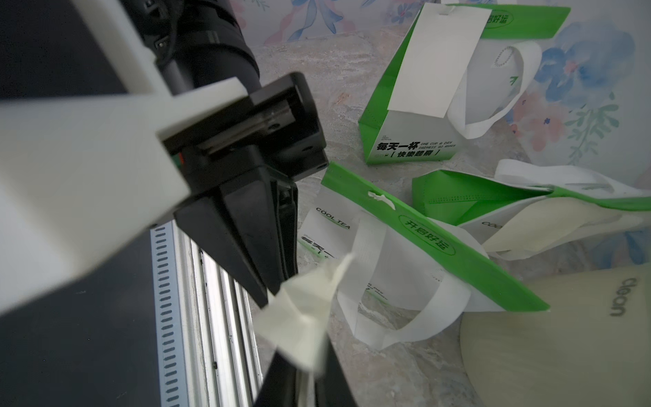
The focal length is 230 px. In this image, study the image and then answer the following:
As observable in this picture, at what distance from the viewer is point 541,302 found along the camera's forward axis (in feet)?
0.610

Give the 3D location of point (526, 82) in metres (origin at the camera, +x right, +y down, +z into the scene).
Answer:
(0.273, -0.154, 0.336)

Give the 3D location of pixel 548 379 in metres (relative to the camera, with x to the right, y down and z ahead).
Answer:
(0.256, 0.188, 0.283)

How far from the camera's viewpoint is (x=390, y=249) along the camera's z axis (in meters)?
0.243

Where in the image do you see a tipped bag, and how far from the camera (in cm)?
(442, 247), 20.0 cm

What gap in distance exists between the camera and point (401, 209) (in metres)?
0.194

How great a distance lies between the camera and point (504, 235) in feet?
1.015

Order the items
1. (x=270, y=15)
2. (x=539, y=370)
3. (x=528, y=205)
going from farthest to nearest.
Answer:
(x=270, y=15) → (x=539, y=370) → (x=528, y=205)

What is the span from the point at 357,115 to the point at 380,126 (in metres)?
0.158

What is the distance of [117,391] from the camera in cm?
33.7

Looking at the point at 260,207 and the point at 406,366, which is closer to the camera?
the point at 260,207

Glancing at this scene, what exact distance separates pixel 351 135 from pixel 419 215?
0.391 metres

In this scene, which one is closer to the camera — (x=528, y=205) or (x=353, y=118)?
(x=528, y=205)

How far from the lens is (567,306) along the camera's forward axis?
288 millimetres

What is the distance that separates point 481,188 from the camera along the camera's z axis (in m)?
0.369

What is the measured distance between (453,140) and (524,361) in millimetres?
354

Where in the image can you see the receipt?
[299, 316]

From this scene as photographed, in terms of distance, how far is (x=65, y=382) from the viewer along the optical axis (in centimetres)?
32.9

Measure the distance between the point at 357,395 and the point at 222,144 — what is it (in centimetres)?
44.4
